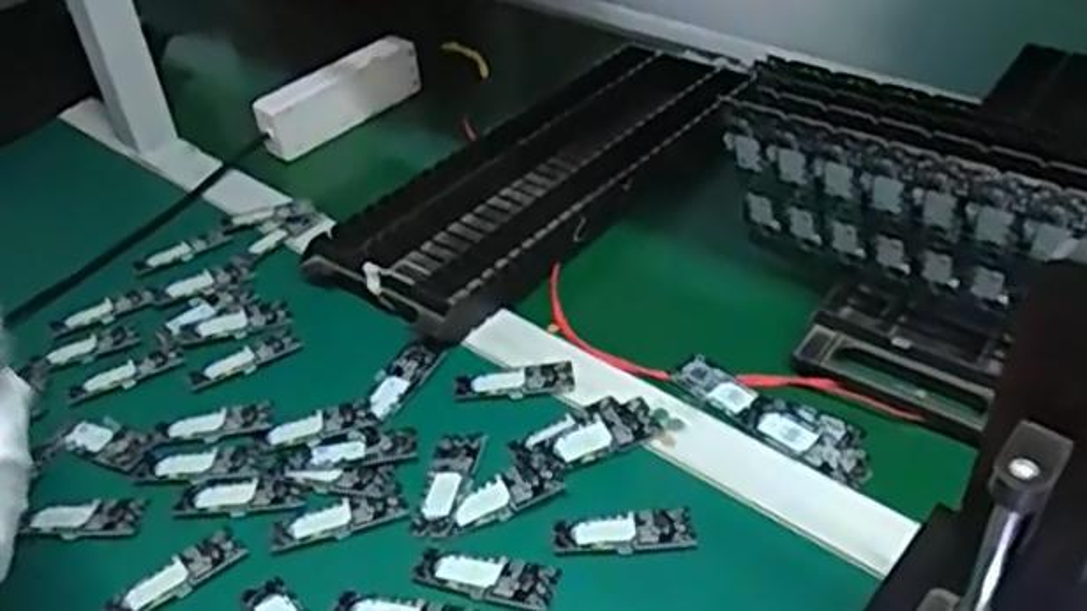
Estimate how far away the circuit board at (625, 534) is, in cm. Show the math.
Endpoints: (553, 538), (694, 527)
Actual size ≈ 7.3 cm
Size in the image = √((694 − 553)² + (538 − 527)²) = 141 px
Focal length ≈ 1000 px
Distance from the camera = focal length × actual size / size in the image = 1000 × 7.3 / 141 = 51.8 cm
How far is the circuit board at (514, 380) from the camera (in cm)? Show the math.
Endpoints: (454, 391), (573, 375)
Actual size ≈ 7.4 cm
Size in the image = √((573 − 454)² + (391 − 375)²) = 120 px
Distance from the camera = focal length × actual size / size in the image = 1000 × 7.4 / 120 = 61.7 cm
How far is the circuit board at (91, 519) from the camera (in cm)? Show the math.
Endpoints: (25, 523), (142, 515)
Actual size ≈ 6.5 cm
Size in the image = √((142 − 25)² + (523 − 515)²) = 117 px
Distance from the camera = focal length × actual size / size in the image = 1000 × 6.5 / 117 = 55.6 cm
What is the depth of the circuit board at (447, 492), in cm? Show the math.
Endpoints: (463, 433), (429, 538)
Actual size ≈ 6.1 cm
Size in the image = √((463 − 429)² + (538 − 433)²) = 110 px
Distance from the camera = focal length × actual size / size in the image = 1000 × 6.1 / 110 = 55.5 cm
